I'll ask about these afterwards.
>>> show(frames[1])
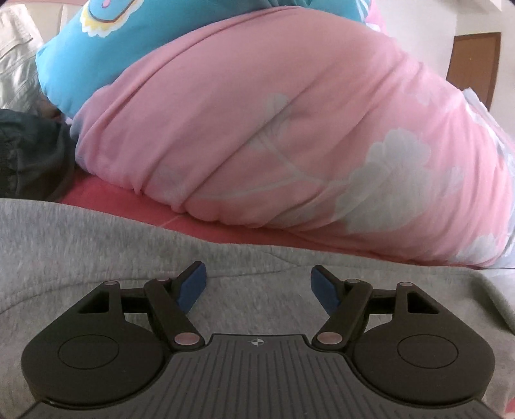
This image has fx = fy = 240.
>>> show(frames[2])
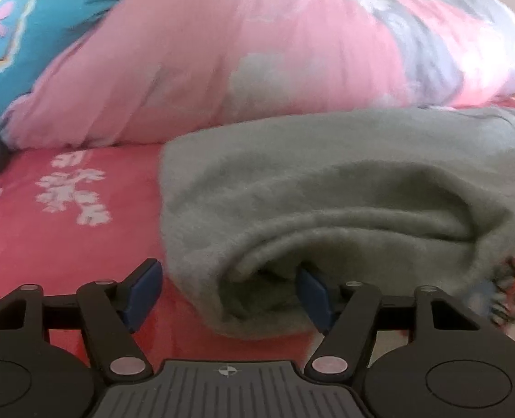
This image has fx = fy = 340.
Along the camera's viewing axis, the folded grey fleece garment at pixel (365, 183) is 7.7 inches out.
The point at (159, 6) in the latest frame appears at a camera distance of 11.8 inches.
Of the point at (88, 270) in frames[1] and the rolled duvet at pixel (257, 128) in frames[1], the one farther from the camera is the rolled duvet at pixel (257, 128) in frames[1].
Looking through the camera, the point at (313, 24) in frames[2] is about 15.3 inches away.
